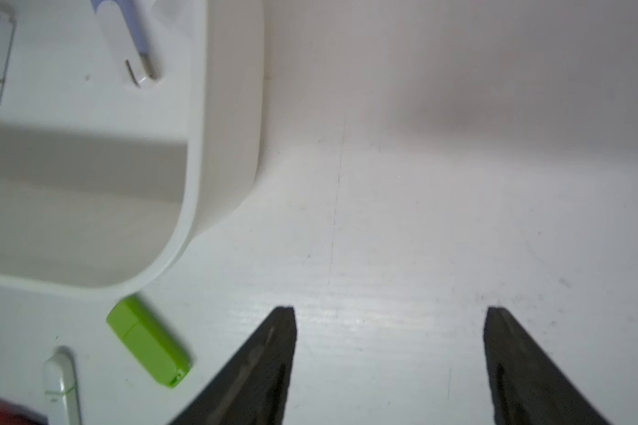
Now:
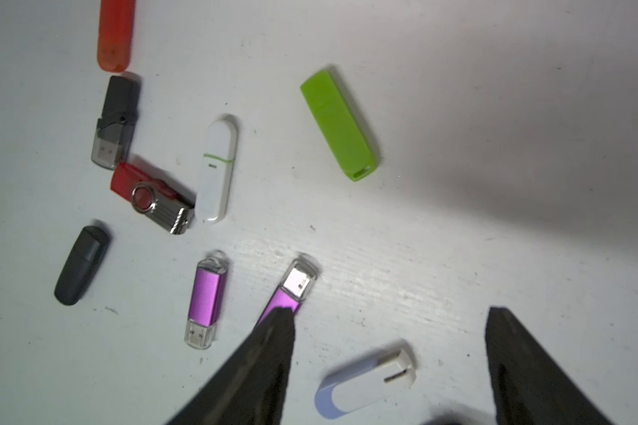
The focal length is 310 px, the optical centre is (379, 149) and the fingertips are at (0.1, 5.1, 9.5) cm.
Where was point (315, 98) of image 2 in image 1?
[119, 327]
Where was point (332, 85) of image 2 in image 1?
[131, 313]
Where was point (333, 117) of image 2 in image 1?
[137, 341]
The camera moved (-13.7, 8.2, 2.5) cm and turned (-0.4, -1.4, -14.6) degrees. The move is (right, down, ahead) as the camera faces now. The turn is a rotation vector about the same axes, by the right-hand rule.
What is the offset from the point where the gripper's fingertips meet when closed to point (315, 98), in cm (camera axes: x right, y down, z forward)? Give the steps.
Match in image 1: (119, 327)
Lens distortion: small
Without the rotation = (119, 327) rotated by (0.4, 1.4, 14.6) degrees = (97, 252)
Shift in x = 97 − 315 = -218 px
Pixels from centre = 97 − 379 = -282 px
Depth = (focal length × move right − pixels from centre × move ahead) / shift = (310 × (-13.7) − (-282) × 2.5) / (-218) = (-4247 − (-705)) / (-218) = -3542 / (-218) = 16.2 cm
Right of the camera ≈ -3.4 cm
Down from the camera ≈ -2.5 cm
Offset = (right, down, depth) − fingertips = (-3.4, -2.5, 16.2) − (0.1, 5.1, 9.5) = (-3.5, -7.6, 6.7) cm
Would closing now pinch that exact spot? no
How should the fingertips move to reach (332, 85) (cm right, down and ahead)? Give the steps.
Match in image 1: (131, 313)
Lens distortion: small
Without the rotation = (131, 313) rotated by (0.4, 1.4, 14.6) degrees = (112, 242)
Shift in x = 112 − 332 = -220 px
Pixels from centre = 112 − 379 = -267 px
Depth = (focal length × move right − pixels from centre × move ahead) / shift = (310 × (-13.7) − (-267) × 2.5) / (-220) = (-4247 − (-667.5)) / (-220) = -3579.5 / (-220) = 16.3 cm
Right of the camera ≈ -2.5 cm
Down from the camera ≈ -3.1 cm
Offset = (right, down, depth) − fingertips = (-2.5, -3.1, 16.3) − (0.1, 5.1, 9.5) = (-2.6, -8.2, 6.8) cm
Would closing now pinch that exact spot? no
